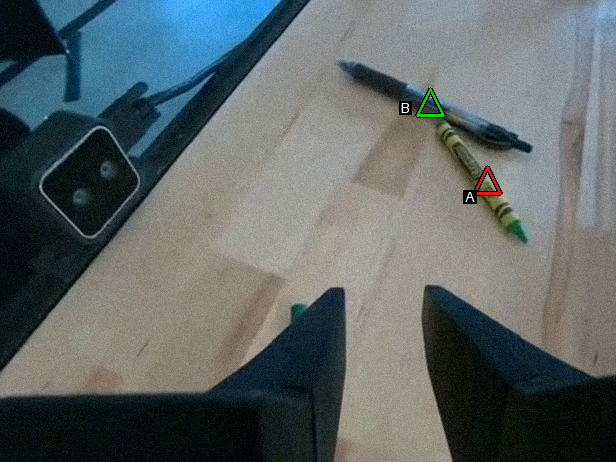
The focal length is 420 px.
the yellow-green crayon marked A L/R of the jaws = right
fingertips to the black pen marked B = 1.8 in right; 1.6 in up; 7.2 in forward
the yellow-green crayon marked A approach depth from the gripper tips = 5.2 in
